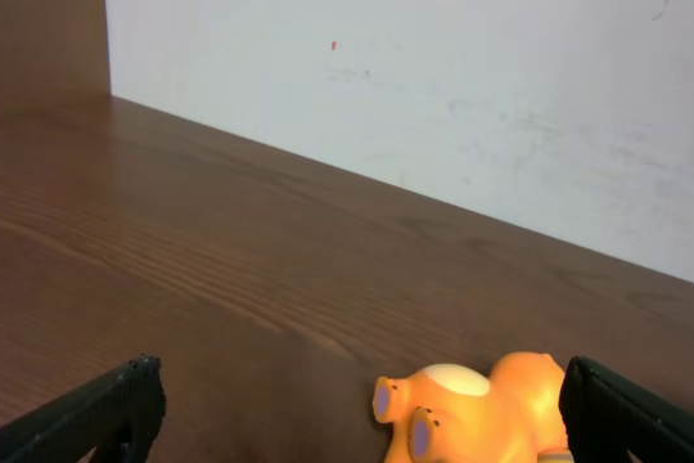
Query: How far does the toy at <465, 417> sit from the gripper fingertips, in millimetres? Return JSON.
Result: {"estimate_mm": 147}
